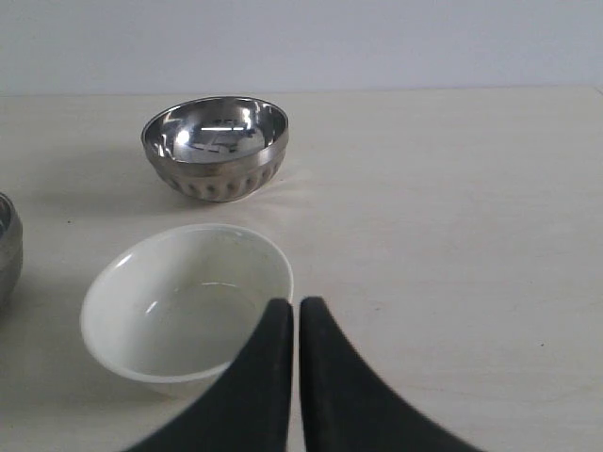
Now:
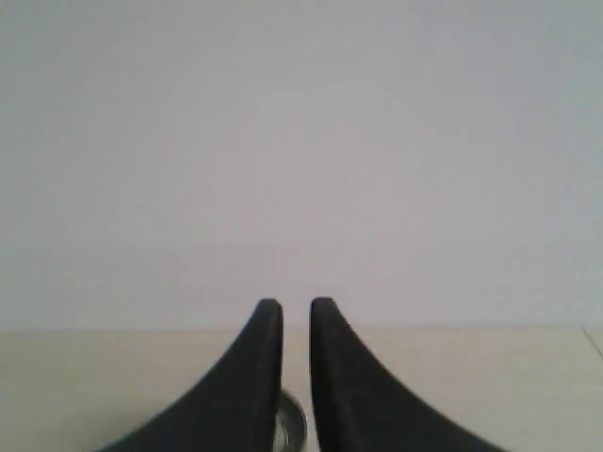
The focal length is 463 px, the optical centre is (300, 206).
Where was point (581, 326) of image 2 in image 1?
[595, 84]
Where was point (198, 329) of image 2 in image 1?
[174, 86]
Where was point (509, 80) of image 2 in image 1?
out of view
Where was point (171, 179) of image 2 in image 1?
out of view
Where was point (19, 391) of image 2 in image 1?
out of view
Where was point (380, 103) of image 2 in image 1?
out of view
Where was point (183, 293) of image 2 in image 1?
[154, 35]
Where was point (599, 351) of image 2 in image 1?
out of view
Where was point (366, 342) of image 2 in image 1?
[359, 95]
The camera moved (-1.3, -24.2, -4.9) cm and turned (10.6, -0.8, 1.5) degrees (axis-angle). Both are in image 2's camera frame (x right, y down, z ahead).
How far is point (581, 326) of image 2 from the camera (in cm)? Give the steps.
In image 1: (595, 84)
Lens distortion: small
Corrected for the turn = (595, 84) rotated by (-10.6, 0.8, -1.5) degrees = (592, 164)
Disparity in y = 164 − 326 = -162 px
Pixels from centre = 164 − 206 = -42 px
Depth = (focal length × move down − pixels from centre × move ahead) / disparity = (463 × (-24.2) − (-42) × (-4.9)) / (-162) = (-11204.6 − 205.8) / (-162) = -11410.4 / (-162) = 70.4 cm
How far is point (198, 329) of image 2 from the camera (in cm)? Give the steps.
In image 1: (174, 86)
Lens distortion: small
Corrected for the turn = (174, 86) rotated by (-10.6, 0.8, -1.5) degrees = (183, 178)
Disparity in y = 178 − 329 = -151 px
Pixels from centre = 178 − 206 = -28 px
Depth = (focal length × move down − pixels from centre × move ahead) / disparity = (463 × (-24.2) − (-28) × (-4.9)) / (-151) = (-11204.6 − 137.2) / (-151) = -11341.8 / (-151) = 75.1 cm
